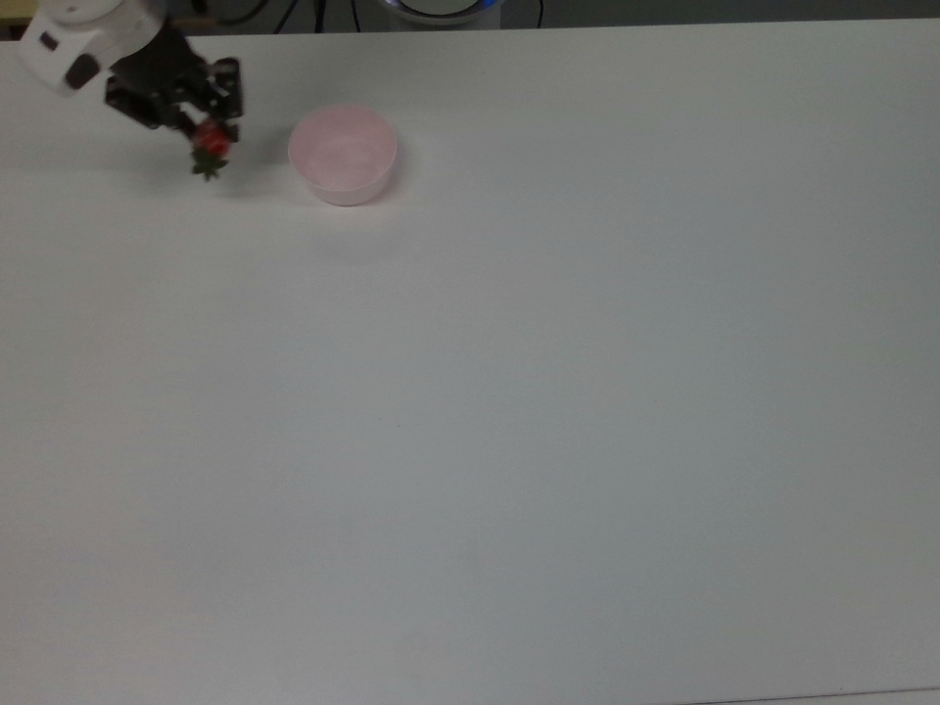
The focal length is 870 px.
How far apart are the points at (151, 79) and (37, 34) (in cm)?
9.3
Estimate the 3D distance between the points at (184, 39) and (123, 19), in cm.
8.9
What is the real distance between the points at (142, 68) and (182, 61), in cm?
3.9
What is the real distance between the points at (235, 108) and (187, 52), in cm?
7.7
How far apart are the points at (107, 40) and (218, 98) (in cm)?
16.8
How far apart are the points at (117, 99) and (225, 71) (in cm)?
11.3
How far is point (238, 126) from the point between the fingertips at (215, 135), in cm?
3.5
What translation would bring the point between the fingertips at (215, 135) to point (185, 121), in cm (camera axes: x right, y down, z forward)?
-2.2, -0.7, -2.7
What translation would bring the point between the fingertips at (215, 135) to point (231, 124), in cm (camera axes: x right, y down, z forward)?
2.5, -0.5, -2.6
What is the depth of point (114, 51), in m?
0.731
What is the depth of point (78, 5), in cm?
68.7
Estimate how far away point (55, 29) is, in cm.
71.6
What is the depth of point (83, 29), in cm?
70.9
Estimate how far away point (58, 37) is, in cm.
71.5
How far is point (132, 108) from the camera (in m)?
0.858
